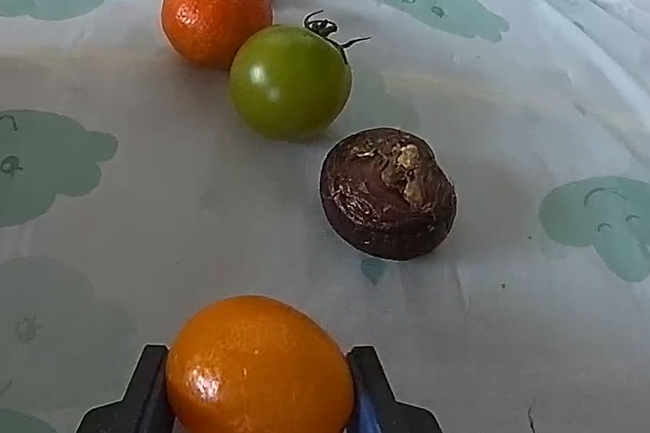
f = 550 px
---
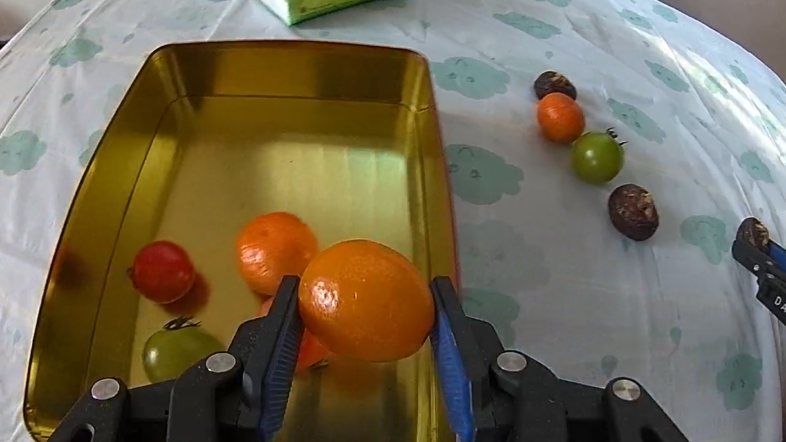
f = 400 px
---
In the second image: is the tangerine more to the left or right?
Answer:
right
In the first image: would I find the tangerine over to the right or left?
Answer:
left
